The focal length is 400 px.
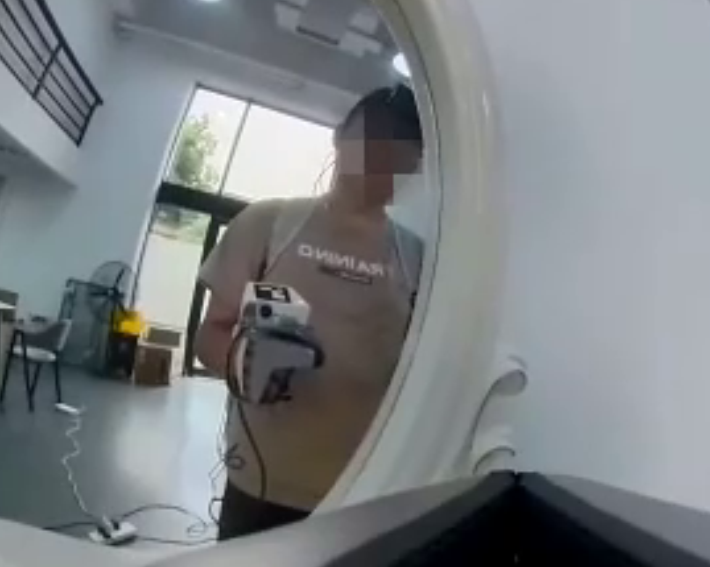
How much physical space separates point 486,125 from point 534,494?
273 millimetres

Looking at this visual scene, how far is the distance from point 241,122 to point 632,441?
52.5cm

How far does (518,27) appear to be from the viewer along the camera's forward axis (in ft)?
1.174

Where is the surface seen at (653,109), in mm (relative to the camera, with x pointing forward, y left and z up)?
(423, -398, 257)

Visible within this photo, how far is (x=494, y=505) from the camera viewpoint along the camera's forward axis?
90 millimetres

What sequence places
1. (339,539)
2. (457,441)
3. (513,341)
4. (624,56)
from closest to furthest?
(339,539) → (457,441) → (513,341) → (624,56)

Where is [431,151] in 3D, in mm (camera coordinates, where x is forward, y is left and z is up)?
(292, -54, 100)

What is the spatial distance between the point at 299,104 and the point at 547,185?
0.800 feet

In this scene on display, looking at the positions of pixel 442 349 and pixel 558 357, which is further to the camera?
pixel 558 357

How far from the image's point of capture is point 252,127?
0.991 feet

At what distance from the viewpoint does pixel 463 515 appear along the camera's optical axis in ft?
0.267

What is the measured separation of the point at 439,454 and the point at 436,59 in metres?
0.296

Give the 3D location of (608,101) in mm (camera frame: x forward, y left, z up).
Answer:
(393, -294, 233)

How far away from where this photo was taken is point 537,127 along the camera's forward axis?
359 millimetres

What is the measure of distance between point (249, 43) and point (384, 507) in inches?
13.20

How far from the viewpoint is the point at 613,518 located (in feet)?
0.208

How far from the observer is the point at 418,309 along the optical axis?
0.277 metres

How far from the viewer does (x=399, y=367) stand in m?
0.272

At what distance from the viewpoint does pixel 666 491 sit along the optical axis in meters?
0.396

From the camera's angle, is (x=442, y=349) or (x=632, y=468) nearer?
(x=442, y=349)

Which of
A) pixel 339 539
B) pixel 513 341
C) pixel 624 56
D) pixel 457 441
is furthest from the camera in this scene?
pixel 624 56

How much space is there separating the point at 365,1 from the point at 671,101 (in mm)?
490

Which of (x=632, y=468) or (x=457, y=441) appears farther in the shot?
(x=632, y=468)
